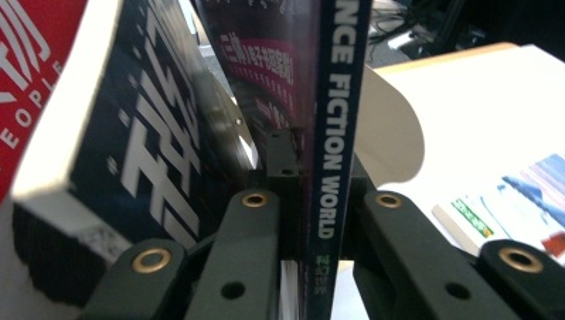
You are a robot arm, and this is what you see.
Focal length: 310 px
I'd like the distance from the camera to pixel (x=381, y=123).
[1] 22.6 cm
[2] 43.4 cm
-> [1] 22.6 cm
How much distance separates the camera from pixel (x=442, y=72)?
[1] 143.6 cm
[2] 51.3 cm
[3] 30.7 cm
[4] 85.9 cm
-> [2] 51.3 cm
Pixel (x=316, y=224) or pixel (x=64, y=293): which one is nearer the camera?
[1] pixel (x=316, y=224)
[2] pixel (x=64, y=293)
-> [1] pixel (x=316, y=224)
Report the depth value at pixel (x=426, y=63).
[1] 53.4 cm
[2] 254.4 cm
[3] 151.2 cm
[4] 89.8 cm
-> [1] 53.4 cm
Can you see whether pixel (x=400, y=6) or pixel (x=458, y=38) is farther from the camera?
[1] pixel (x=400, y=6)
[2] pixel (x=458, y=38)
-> [1] pixel (x=400, y=6)
